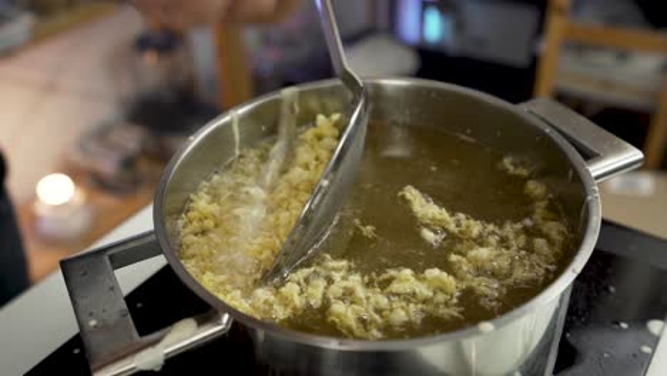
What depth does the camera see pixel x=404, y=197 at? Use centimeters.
Approximately 63.8 centimeters.

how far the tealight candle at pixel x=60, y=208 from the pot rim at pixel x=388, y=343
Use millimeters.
Straight line: 829 millimeters.

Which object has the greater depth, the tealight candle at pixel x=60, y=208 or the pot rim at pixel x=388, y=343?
Probably the tealight candle.

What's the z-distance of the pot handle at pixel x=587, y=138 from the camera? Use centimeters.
62.0 centimeters.

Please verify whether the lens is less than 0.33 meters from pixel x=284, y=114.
no

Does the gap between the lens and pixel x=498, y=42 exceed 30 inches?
yes

